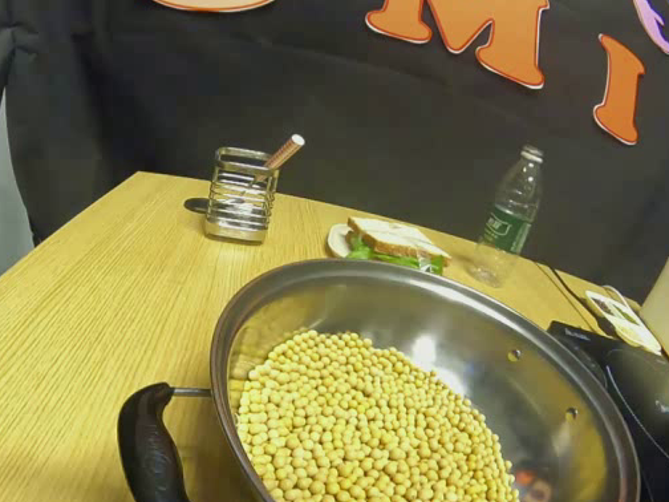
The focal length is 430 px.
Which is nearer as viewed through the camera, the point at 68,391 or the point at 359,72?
the point at 68,391

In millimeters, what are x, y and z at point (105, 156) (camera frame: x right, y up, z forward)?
(-448, 243, 769)

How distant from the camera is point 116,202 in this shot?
49.3 centimetres

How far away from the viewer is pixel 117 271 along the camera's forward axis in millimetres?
339

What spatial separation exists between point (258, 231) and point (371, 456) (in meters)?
0.317

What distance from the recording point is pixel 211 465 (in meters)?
0.190

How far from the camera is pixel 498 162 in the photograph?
80.0cm

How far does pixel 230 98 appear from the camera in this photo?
73.1 centimetres

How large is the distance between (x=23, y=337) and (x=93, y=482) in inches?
5.35

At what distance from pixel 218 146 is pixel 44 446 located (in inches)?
27.98

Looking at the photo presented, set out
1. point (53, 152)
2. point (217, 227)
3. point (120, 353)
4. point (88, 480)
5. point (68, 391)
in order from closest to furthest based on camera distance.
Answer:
point (88, 480)
point (68, 391)
point (120, 353)
point (217, 227)
point (53, 152)

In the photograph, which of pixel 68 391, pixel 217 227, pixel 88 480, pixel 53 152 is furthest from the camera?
pixel 53 152

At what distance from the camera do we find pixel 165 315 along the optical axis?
0.305 m

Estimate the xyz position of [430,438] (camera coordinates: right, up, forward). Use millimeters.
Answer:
(72, -130, 250)

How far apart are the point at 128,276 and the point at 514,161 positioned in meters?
0.761

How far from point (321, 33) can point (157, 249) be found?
1.809 ft

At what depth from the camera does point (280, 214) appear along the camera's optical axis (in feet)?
2.025

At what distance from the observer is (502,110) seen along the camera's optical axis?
0.749 m

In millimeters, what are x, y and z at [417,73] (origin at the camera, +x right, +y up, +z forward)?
(181, 368, 719)

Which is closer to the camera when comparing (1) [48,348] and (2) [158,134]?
(1) [48,348]

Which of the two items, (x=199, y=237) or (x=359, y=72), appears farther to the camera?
(x=359, y=72)

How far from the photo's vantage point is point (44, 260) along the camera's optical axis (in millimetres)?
314

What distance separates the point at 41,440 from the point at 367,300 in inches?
10.06
